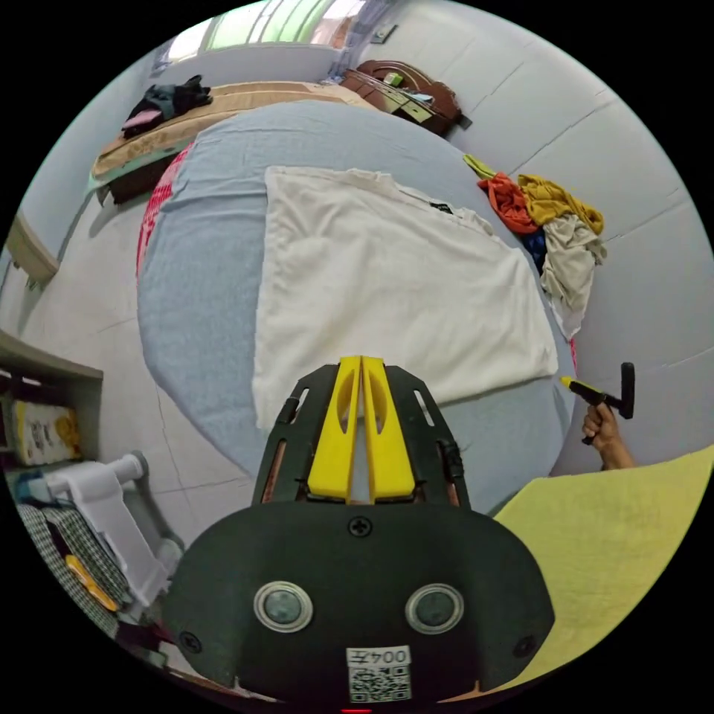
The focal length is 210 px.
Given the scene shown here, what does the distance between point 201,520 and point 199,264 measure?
0.321m

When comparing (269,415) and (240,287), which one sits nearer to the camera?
(269,415)

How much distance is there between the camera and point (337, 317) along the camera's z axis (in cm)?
24.4

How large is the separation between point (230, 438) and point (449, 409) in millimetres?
303

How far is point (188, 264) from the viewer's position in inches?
8.00

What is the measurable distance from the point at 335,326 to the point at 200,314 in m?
0.167

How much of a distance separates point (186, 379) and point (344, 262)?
0.805 ft

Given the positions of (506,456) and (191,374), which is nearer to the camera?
(191,374)

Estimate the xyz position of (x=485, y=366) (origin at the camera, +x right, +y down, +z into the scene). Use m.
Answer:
(0.228, 0.003, 0.342)

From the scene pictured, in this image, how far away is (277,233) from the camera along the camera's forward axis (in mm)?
237

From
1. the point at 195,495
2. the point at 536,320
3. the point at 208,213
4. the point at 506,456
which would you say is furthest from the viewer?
the point at 536,320

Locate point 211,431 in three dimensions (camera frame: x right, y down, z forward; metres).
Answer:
(-0.161, 0.073, 0.187)

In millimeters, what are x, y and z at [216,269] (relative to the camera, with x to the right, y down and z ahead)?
(-186, -123, 218)

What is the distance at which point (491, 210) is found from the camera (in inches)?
23.28

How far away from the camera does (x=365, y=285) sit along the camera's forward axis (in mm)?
269

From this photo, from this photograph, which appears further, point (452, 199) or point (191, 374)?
point (452, 199)

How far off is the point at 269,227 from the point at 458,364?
1.130ft

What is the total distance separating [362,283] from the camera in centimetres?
26.8

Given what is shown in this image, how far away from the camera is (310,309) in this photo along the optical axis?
0.234 meters

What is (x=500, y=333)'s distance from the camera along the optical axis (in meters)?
0.382

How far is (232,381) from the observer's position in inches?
8.11

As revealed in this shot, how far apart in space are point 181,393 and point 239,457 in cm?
9.7

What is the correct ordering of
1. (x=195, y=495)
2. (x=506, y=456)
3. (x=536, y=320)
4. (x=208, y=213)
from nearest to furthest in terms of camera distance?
1. (x=195, y=495)
2. (x=208, y=213)
3. (x=506, y=456)
4. (x=536, y=320)
